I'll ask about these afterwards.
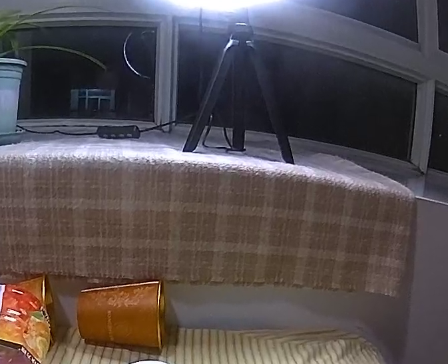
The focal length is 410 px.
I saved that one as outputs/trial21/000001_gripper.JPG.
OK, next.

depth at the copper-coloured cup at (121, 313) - 37.2 cm
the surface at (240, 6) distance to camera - 50.2 cm
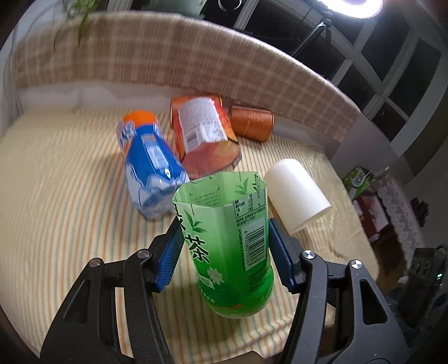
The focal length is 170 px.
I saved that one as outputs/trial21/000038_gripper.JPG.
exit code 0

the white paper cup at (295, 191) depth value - 21.2 cm
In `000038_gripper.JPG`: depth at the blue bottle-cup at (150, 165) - 15.1 cm
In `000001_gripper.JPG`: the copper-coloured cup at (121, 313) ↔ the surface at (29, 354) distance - 12.8 cm
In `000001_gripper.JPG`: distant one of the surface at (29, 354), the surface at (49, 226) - the surface at (49, 226)
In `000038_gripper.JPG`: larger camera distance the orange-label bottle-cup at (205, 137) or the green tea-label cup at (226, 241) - the orange-label bottle-cup
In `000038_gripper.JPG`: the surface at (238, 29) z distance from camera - 37.6 cm
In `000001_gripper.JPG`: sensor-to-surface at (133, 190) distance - 40.2 cm
